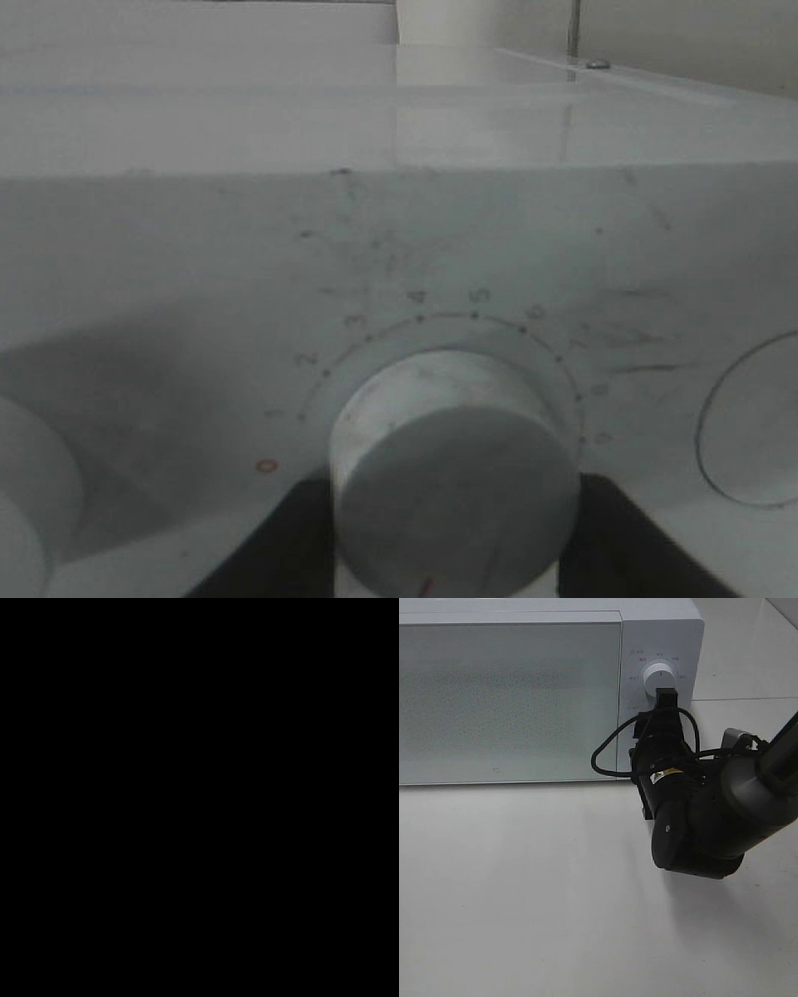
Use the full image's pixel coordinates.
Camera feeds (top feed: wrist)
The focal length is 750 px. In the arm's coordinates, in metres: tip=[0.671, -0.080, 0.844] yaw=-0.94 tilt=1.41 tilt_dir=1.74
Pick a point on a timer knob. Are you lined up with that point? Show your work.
Timer knob: pixel (453, 456)
Going straight down, the gripper lands at: (446, 531)
Error right in the image ~ 0.016 m
Error up in the image ~ 0.013 m
Image right, in the arm's axes = (cos(yaw), sin(yaw)) = (cos(-0.94), sin(-0.94)) = (0.590, -0.808)
Image up, in the arm's axes = (-sin(yaw), cos(yaw)) = (0.808, 0.590)
Move = error right * image right + error up * image up = 0.016 * (0.590, -0.808) + 0.013 * (0.808, 0.590) = (0.020, -0.005) m
Goal = tip + move = (0.671, -0.080) + (0.020, -0.005) = (0.691, -0.085) m
Length of the move = sqrt(0.020**2 + (-0.005)**2) = 0.021 m
Lined up (within 0.02 m)? 0.021 >= 0.02, so no
